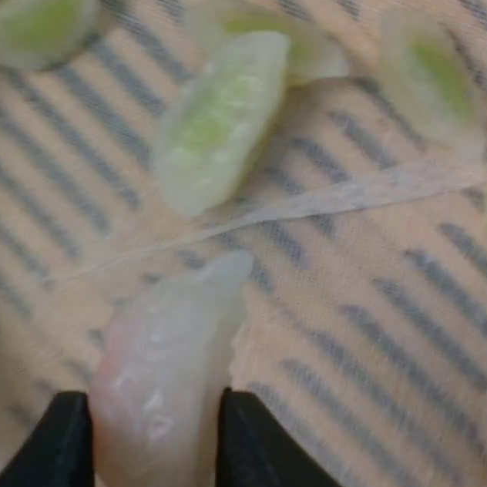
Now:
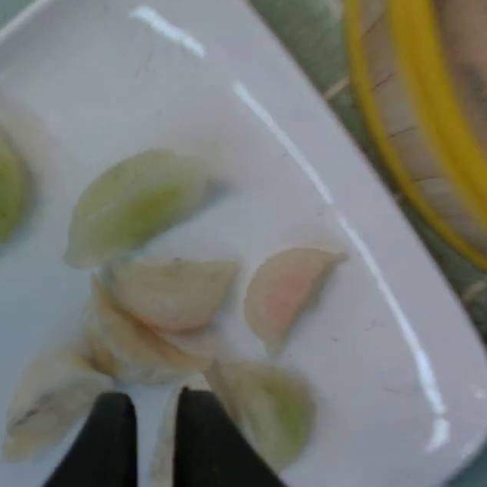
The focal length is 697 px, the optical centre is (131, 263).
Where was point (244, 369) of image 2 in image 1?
out of view
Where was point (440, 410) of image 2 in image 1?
out of view
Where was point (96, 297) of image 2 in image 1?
out of view
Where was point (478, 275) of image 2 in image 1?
out of view
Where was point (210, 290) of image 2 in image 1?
out of view
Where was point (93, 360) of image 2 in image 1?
out of view
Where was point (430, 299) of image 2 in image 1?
out of view
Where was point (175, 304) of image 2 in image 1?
out of view
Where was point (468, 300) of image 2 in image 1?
out of view
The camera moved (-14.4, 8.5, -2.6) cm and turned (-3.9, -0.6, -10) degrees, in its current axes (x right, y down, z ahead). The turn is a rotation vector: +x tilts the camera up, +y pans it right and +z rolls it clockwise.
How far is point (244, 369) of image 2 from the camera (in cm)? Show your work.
Same point in image 1: out of view, so can't triangulate
Depth ~ 28.8 cm
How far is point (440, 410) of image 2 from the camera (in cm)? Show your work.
Same point in image 1: out of view, so can't triangulate
Depth ~ 27.3 cm
